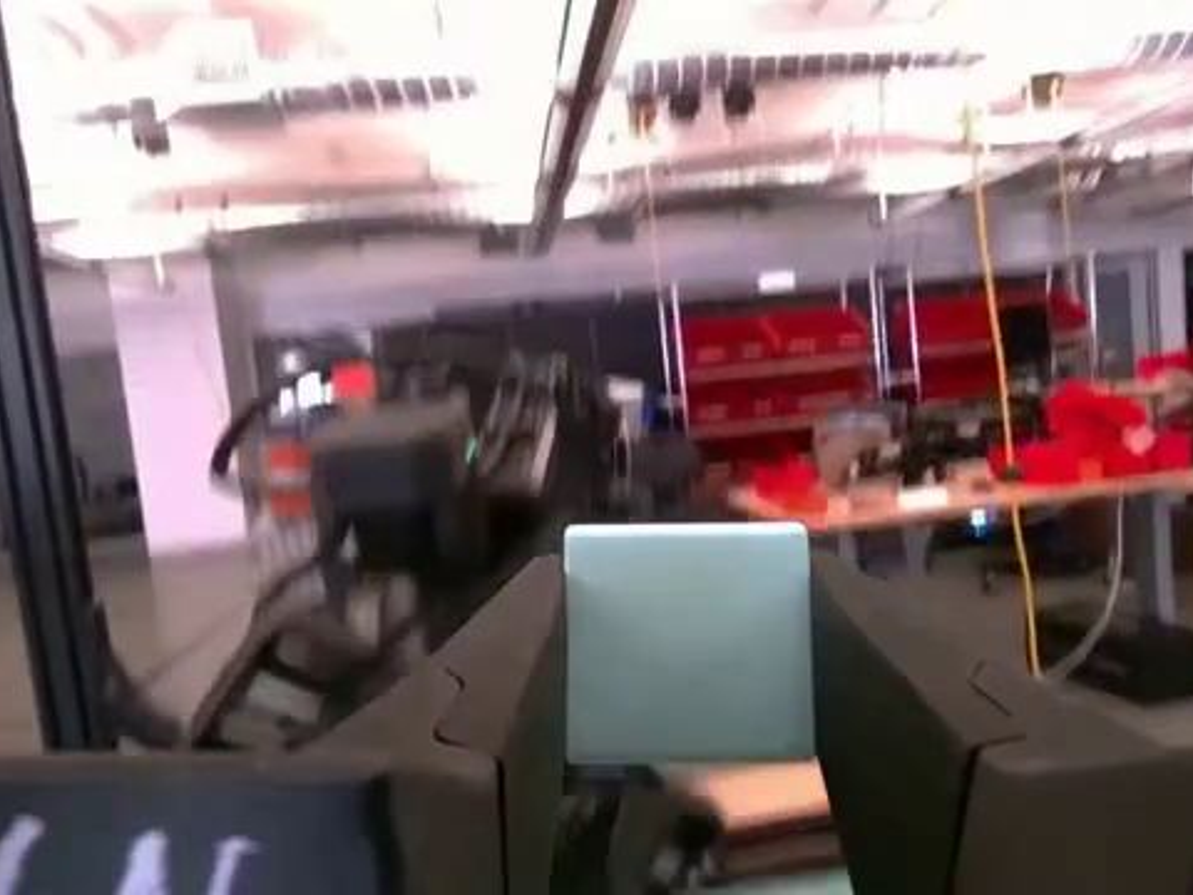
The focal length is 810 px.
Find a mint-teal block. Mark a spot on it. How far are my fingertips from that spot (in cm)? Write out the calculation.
Where the fingertips would meet: pixel (671, 588), depth ≈ 10.9 cm
Mint-teal block: pixel (682, 640), depth ≈ 9.9 cm
Forward = object depth - fingertip depth = 9.9 - 10.9 = -1.0 cm
Right of the fingertips ≈ 0.0 cm
Down from the fingertips ≈ 0.5 cm
Total distance = sqrt(forward^2 + right^2 + down^2) = sqrt((-1.0)^2 + 0.0^2 + 0.5^2) = 1.1 cm
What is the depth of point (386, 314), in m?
4.466
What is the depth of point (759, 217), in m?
4.429
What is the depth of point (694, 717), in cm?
9.8
